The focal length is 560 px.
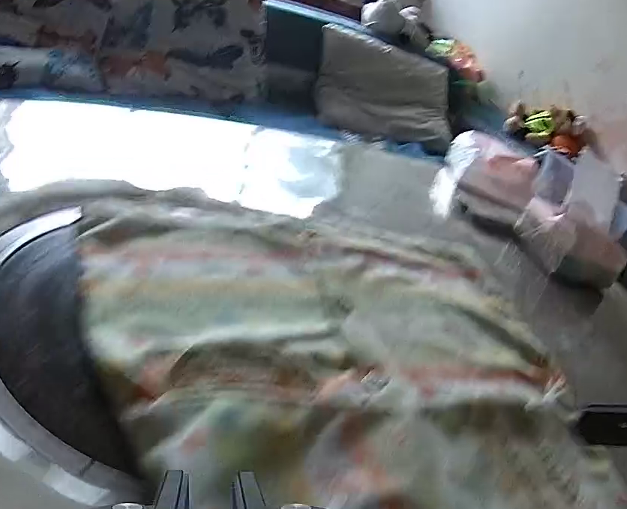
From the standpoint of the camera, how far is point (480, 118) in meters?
2.331

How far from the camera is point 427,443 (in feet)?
0.826

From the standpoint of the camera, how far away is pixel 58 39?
155.4 cm

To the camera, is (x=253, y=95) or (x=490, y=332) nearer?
(x=490, y=332)

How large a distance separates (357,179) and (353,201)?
2.72 inches

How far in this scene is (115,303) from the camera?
28.1 centimetres

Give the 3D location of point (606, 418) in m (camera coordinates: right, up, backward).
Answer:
(0.144, -0.070, -0.232)

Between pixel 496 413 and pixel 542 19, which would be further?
pixel 542 19

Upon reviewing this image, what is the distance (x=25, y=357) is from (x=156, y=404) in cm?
7.1

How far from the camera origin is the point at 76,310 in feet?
0.881

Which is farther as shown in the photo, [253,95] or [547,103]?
[547,103]

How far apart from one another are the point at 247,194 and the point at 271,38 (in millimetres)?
1708

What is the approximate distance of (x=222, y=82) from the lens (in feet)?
6.030

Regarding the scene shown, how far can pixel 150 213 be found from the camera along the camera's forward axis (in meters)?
0.374

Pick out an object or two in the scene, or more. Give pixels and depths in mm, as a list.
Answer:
- pale green patterned shirt (326,362): 302 mm

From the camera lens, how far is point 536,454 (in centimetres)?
28.9

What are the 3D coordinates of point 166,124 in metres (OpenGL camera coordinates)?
(-0.145, 0.138, -0.549)

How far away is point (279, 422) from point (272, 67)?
1.962 meters
